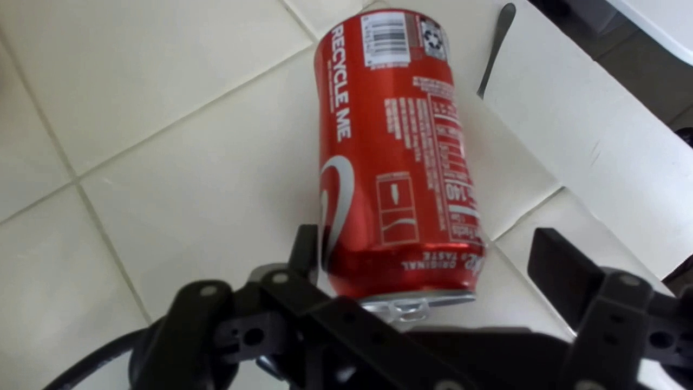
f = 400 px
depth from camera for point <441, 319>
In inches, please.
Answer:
I'd say 7.3 inches.
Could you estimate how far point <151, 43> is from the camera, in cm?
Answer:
24.5 centimeters, roughly.
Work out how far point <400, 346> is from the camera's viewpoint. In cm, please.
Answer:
Close to 8.0 centimeters.
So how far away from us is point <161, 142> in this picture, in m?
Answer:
About 0.223 meters.
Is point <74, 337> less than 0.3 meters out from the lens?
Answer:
yep
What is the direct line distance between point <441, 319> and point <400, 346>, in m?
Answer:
Looks like 0.114 meters.
